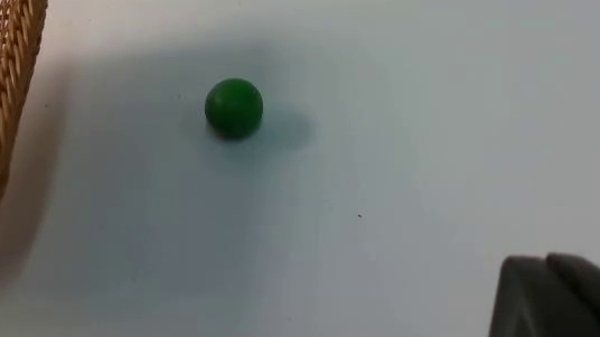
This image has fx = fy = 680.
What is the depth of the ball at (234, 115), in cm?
51.8
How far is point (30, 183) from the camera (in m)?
0.522
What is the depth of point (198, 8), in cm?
63.6
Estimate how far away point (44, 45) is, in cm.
62.8
